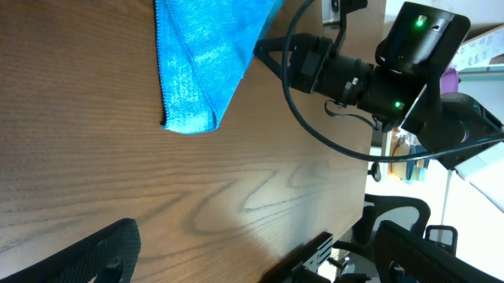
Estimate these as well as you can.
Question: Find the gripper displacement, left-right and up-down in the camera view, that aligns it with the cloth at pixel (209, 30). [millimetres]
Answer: 50 millimetres to the left, 59 millimetres up

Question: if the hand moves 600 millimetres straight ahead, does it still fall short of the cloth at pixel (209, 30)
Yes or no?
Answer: No

